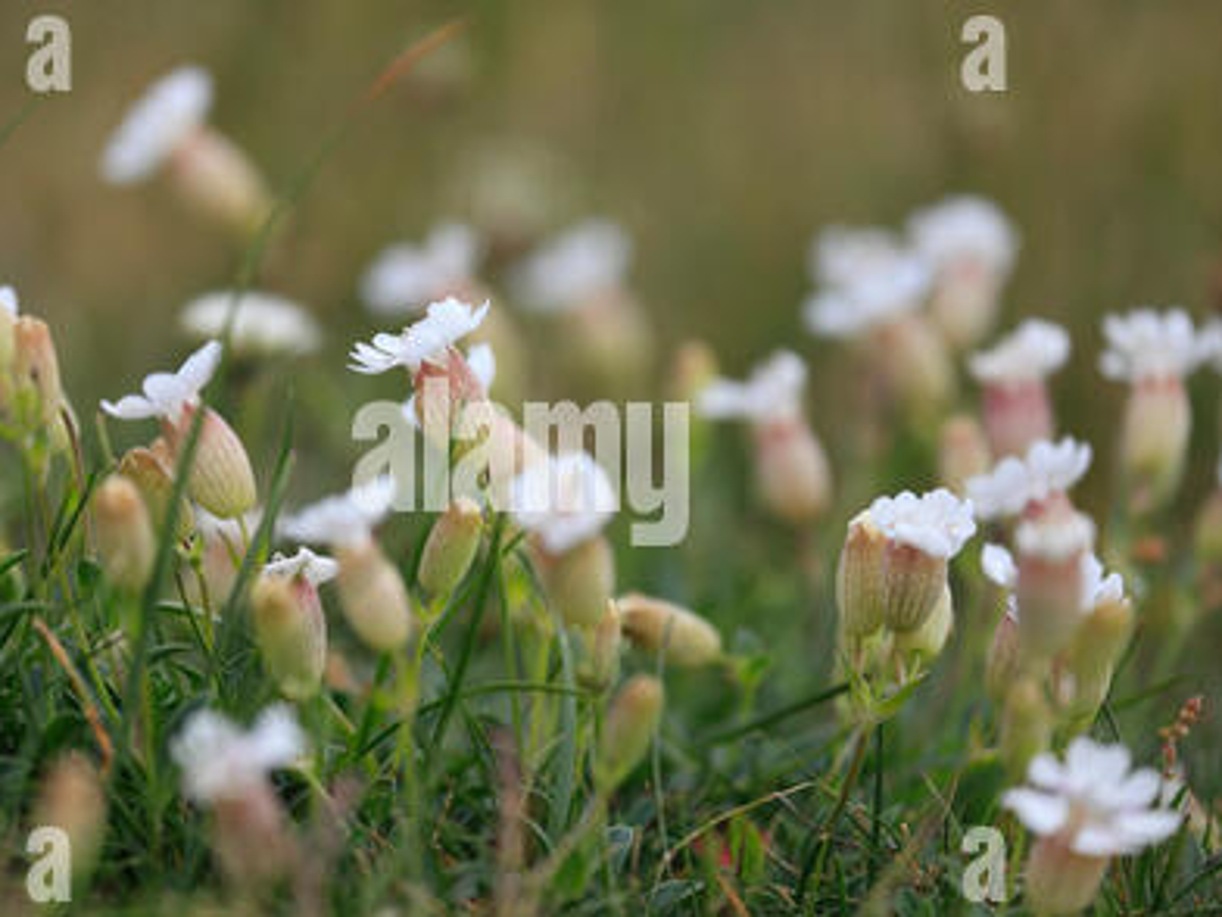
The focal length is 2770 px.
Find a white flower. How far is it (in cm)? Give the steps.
Position in the image: (1092, 800)
Opposite edges: (1011, 790), (1179, 818)
Size in the image = √((1179 - 1011)² + (818 - 790)²) = 170 px
Physical size ≈ 2.0 cm
Depth = focal length × physical size / size in the image = 2770 × 2.0 / 170 = 32.6 cm
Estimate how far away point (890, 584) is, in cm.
36.0
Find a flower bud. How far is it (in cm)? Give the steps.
Position in the image: (1095, 659)
Opposite edges: (1073, 734), (1117, 600)
Size in the image = √((1117 - 1073)² + (734 - 600)²) = 141 px
Physical size ≈ 1.8 cm
Depth = focal length × physical size / size in the image = 2770 × 1.8 / 141 = 35.4 cm
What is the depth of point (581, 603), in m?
0.353
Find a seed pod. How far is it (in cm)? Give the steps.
Position in the image: (628, 731)
Opposite edges: (603, 790), (653, 678)
Size in the image = √((653 - 603)² + (790 - 678)²) = 123 px
Physical size ≈ 1.5 cm
Depth = focal length × physical size / size in the image = 2770 × 1.5 / 123 = 33.8 cm
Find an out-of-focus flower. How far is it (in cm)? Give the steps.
Position in the image: (1154, 394)
Opposite edges: (1154, 313), (1154, 506)
Size in the image = 506 - 313 = 193 px
Physical size ≈ 3.2 cm
Depth = focal length × physical size / size in the image = 2770 × 3.2 / 193 = 45.9 cm
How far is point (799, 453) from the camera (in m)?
0.502
